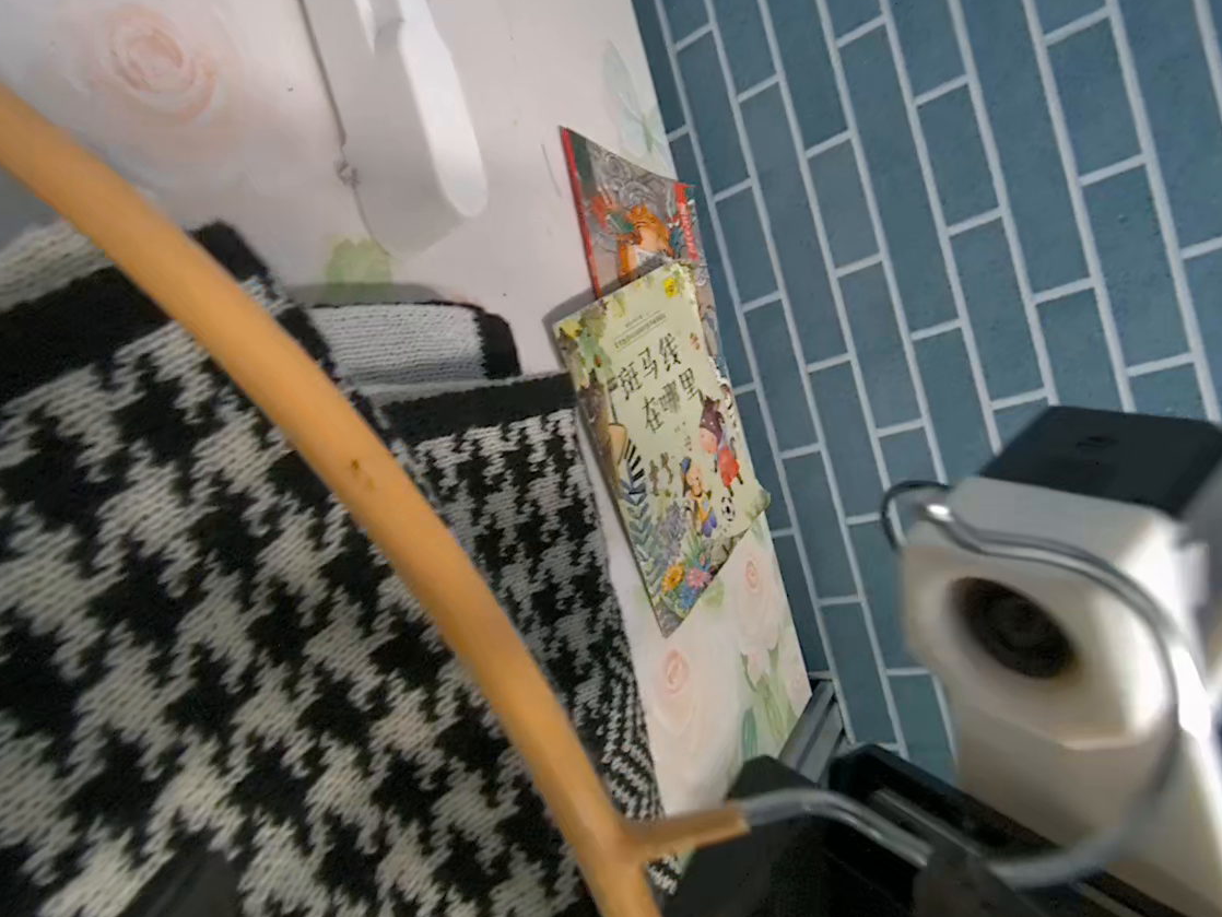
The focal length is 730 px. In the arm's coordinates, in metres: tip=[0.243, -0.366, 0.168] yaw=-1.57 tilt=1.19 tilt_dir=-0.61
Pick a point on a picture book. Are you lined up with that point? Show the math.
Picture book: pixel (656, 400)
Going straight down, the gripper lands at: (173, 831)
Offset right in the image ≈ 0.285 m
Offset up in the image ≈ 0.211 m
Image right, in the arm's axes = (cos(yaw), sin(yaw)) = (cos(-1.57), sin(-1.57)) = (0.001, -1.000)
Image up, in the arm's axes = (-sin(yaw), cos(yaw)) = (1.000, 0.001)
Move = offset right * image right + offset up * image up = 0.285 * (0.001, -1.000) + 0.211 * (1.000, 0.001) = (0.211, -0.285) m
New position = tip + move = (0.243, -0.366) + (0.211, -0.285) = (0.454, -0.651) m
Distance to move = sqrt(0.211^2 + (-0.285)^2) = 0.355 m
Lined up (within 0.02 m)? 0.355 >= 0.02, so no
